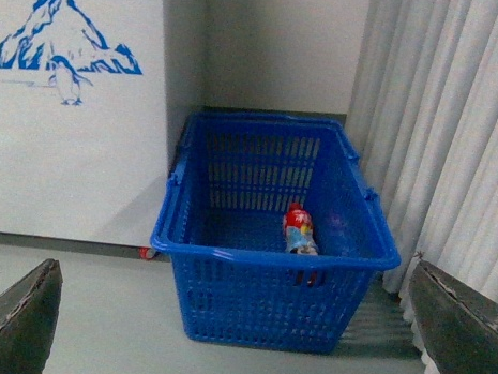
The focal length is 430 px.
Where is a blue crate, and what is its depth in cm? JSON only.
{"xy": [273, 283], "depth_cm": 62.7}
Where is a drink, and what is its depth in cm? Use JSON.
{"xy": [297, 228], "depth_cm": 87.3}
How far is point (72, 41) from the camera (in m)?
0.63
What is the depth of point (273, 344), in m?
0.72
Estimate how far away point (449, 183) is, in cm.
62.3
